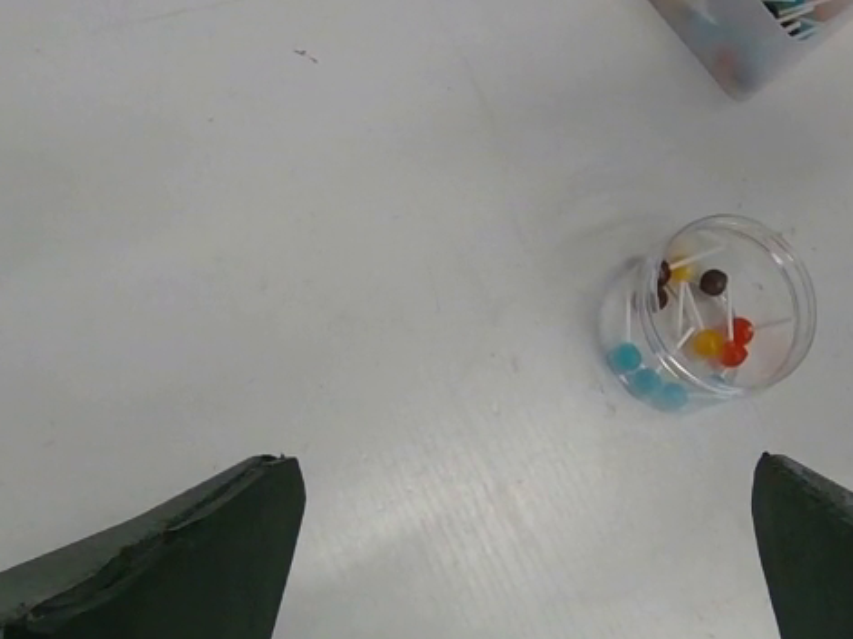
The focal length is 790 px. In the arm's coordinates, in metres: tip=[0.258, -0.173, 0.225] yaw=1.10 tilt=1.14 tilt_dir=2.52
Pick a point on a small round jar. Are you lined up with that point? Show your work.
Small round jar: pixel (709, 315)
Where the gripper would land if lowered vertically: (374, 528)
Error right in the image ≈ 0.164 m
Error up in the image ≈ 0.112 m
Image right, in the arm's axes = (cos(yaw), sin(yaw)) = (cos(1.10), sin(1.10)) = (0.454, 0.891)
Image up, in the arm's axes = (-sin(yaw), cos(yaw)) = (-0.891, 0.454)
Move = error right × image right + error up × image up = 0.164 × (0.454, 0.891) + 0.112 × (-0.891, 0.454) = (-0.025, 0.197) m
Target = tip + move = (0.258, -0.173) + (-0.025, 0.197) = (0.233, 0.024) m
Length of the move = √((-0.025)² + 0.197²) = 0.199 m
Lined up (within 0.02 m)? 0.199 ≥ 0.02, so no
